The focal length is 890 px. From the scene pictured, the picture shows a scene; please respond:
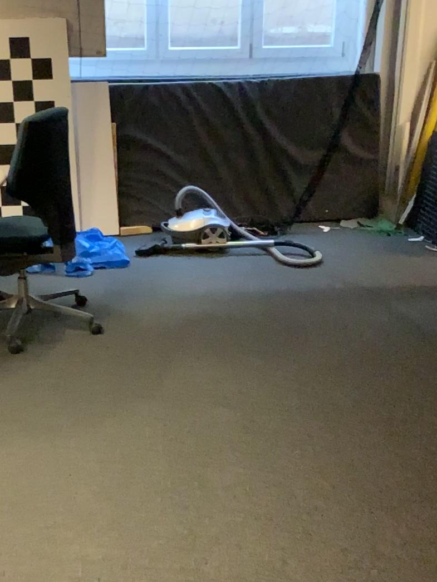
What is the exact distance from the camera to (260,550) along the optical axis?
2.43 metres

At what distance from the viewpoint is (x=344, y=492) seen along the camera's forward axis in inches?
107

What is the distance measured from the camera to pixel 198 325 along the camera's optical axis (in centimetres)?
403

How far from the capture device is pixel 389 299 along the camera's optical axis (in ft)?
14.4

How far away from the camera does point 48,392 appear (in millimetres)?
3347

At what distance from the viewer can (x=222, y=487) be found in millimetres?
2732

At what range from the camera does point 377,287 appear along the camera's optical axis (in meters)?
4.55

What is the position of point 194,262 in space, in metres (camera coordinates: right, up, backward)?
(-0.14, 0.15, -4.88)

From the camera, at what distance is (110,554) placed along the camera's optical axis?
7.85 feet

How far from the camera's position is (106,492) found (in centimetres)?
269
